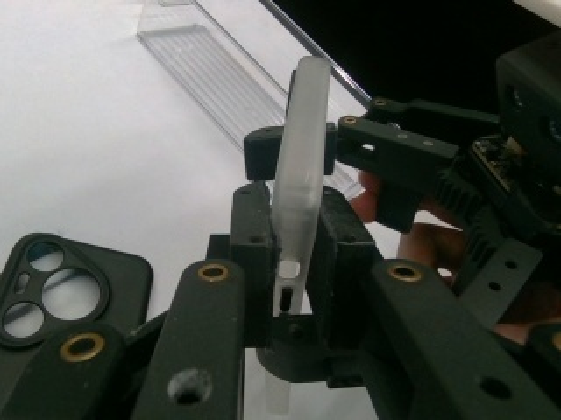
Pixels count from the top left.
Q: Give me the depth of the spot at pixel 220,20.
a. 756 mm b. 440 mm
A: b. 440 mm
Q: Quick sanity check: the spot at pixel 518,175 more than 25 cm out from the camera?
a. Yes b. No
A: b. No
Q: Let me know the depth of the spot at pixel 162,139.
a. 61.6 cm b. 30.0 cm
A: b. 30.0 cm
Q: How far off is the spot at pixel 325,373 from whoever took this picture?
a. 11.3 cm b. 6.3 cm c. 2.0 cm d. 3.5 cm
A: a. 11.3 cm
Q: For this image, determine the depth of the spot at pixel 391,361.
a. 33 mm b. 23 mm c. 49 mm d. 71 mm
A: d. 71 mm
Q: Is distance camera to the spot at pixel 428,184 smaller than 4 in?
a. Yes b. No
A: b. No
